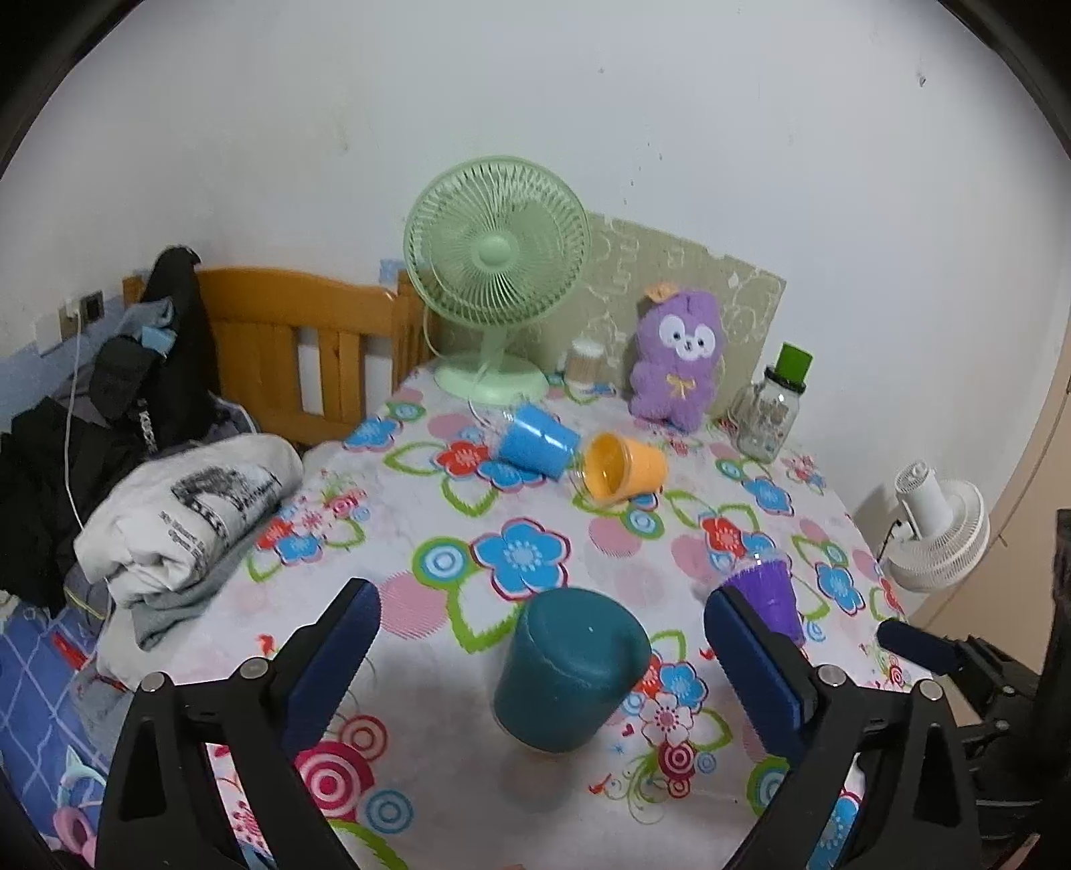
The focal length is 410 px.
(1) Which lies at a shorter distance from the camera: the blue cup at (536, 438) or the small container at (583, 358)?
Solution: Pretty sure it's the blue cup.
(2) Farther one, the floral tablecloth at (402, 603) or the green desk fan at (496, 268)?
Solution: It would be the green desk fan.
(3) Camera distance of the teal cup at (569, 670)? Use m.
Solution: About 0.155 metres from the camera.
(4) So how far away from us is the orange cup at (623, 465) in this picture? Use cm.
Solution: 42.1 centimetres, roughly.
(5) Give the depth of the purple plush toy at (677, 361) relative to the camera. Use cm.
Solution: Depth: 57.6 centimetres.
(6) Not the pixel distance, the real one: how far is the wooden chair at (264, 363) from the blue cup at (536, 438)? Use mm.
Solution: My estimate is 672 millimetres.
